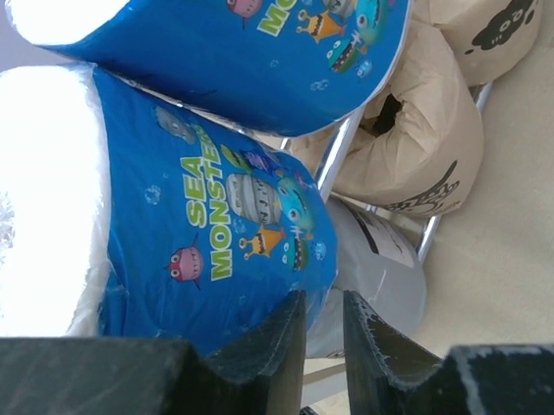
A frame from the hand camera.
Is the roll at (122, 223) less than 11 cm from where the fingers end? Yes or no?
Yes.
